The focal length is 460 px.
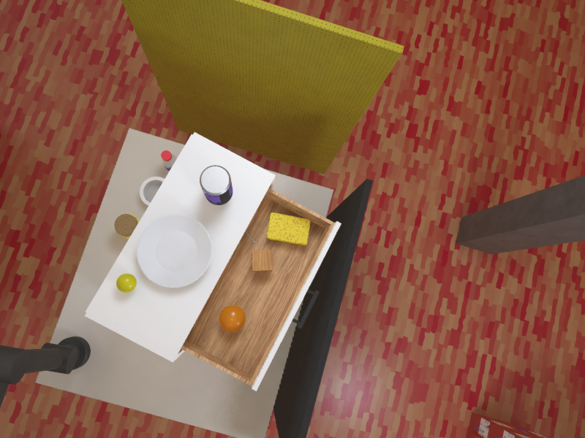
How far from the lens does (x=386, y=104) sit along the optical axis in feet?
7.525

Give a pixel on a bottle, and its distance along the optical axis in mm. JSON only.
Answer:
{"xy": [168, 159], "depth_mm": 1351}

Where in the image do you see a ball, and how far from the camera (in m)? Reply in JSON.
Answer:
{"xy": [126, 282], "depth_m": 0.991}

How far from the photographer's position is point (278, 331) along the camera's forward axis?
1.084 meters

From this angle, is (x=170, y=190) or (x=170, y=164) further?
(x=170, y=164)

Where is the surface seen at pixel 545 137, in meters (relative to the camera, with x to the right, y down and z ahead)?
(1.298, -0.419, 2.348)

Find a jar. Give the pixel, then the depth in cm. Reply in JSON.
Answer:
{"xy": [126, 225], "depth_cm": 133.5}

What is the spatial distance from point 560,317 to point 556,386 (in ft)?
1.052

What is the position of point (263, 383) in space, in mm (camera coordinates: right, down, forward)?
(-89, 510, 1414)

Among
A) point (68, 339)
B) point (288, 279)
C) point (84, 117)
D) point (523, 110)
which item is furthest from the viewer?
point (523, 110)

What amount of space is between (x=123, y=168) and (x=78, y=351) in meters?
0.573

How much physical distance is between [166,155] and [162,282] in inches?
18.85

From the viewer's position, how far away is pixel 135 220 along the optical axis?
1340mm

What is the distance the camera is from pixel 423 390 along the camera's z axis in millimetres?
2094

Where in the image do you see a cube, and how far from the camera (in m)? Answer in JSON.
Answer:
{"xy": [262, 260], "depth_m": 1.143}

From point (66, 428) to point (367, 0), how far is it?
8.098 feet

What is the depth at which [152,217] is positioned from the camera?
41.71 inches

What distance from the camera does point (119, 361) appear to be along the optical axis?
1.384 meters

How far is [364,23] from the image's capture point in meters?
2.351

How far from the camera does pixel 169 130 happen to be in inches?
85.42

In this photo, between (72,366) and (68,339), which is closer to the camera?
(72,366)
